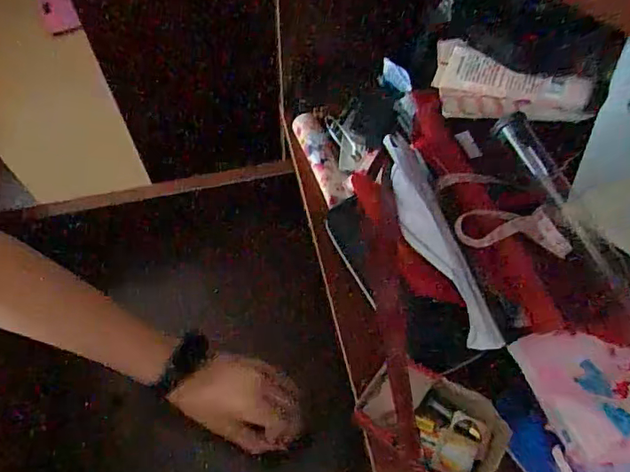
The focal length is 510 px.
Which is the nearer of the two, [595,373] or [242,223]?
[595,373]

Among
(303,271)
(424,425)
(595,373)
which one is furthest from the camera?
(303,271)

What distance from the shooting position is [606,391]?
0.320 m

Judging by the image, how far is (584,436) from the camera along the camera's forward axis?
1.074 feet

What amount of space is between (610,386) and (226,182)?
40.3cm

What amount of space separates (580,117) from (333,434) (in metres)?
0.317

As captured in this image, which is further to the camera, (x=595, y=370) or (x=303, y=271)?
(x=303, y=271)

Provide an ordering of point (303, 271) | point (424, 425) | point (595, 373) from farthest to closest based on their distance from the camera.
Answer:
point (303, 271)
point (424, 425)
point (595, 373)

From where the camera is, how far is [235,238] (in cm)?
54.9

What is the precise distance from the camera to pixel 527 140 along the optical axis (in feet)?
1.134

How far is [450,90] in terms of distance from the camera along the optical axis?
0.376m

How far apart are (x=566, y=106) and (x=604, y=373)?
0.180 m

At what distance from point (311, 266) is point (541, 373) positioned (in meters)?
0.255

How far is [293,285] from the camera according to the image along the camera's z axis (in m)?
0.533

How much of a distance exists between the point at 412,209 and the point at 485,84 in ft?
0.371

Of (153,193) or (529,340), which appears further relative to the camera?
(153,193)

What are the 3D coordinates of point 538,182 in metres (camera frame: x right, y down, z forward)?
(0.146, -0.035, 0.332)

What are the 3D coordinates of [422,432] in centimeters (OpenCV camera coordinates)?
(7.7, 14.0, 36.3)

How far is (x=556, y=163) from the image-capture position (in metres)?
0.338

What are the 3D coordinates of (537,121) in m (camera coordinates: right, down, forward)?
(0.156, -0.080, 0.357)

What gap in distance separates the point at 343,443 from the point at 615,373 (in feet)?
0.722

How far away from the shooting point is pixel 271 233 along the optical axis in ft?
1.792

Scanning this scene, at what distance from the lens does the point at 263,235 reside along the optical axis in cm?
54.6
